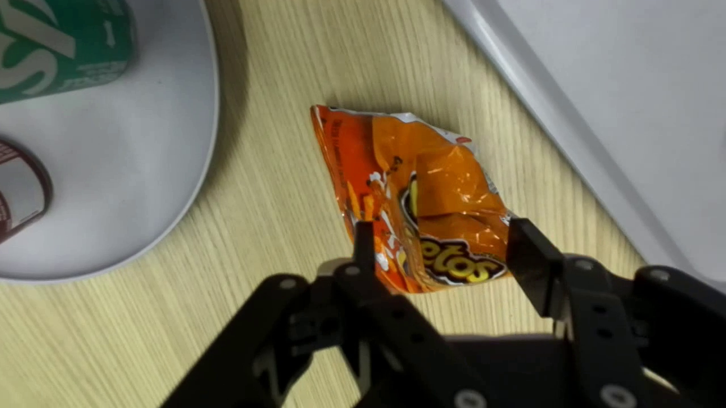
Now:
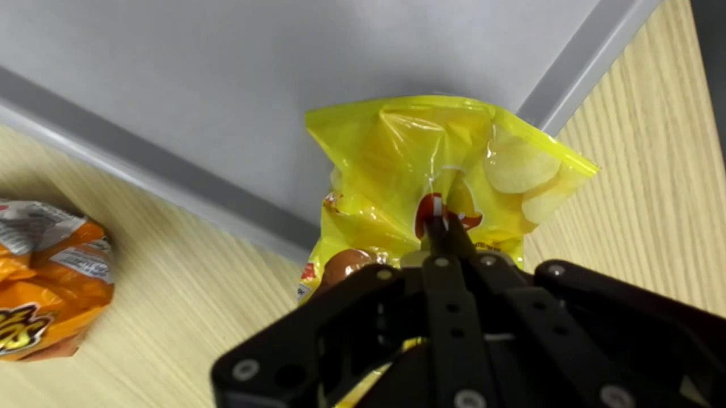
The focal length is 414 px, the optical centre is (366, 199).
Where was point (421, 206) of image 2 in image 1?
out of view
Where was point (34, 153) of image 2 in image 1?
[459, 89]
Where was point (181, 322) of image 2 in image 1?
[484, 289]
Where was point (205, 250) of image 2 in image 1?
[551, 229]
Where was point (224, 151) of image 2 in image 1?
[637, 141]
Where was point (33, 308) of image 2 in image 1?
[464, 245]
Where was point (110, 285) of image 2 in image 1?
hidden
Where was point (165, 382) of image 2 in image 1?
hidden
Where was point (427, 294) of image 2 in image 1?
on the gripper
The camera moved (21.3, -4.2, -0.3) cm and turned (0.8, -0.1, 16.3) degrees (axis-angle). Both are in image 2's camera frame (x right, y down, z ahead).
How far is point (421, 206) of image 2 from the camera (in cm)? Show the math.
Match in image 1: out of view, so can't triangulate
Depth by eye ≈ 16.7 cm
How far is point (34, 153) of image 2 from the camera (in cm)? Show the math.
Match in image 1: (459, 89)
Lens distortion: small
With the camera's turn undone = (459, 89) rotated by (-0.8, 0.1, -16.3) degrees = (426, 73)
Shift in x = 426 − 34 = 392 px
Pixels from centre = 426 − 366 = 60 px
Depth = (focal length × move right − pixels from centre × move ahead) ÷ shift = (414 × 21.3 − 60 × (-0.3)) ÷ 392 = (8818.2 − (-18)) ÷ 392 = 8836.2 ÷ 392 = 22.5 cm
